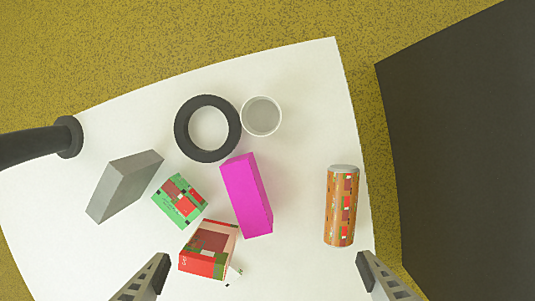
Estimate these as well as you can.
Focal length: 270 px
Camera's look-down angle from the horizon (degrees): 82°
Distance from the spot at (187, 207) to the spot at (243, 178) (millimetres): 115 mm
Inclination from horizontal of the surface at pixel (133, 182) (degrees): 90°
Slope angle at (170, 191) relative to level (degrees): 0°
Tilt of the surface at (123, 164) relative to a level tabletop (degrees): 90°
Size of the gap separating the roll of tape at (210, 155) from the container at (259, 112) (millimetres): 8 mm
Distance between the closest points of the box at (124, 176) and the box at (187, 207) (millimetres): 26 mm
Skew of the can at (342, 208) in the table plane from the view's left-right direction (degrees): 90°
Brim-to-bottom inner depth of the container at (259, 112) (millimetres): 56 mm
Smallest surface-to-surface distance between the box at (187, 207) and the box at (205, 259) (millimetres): 13 mm
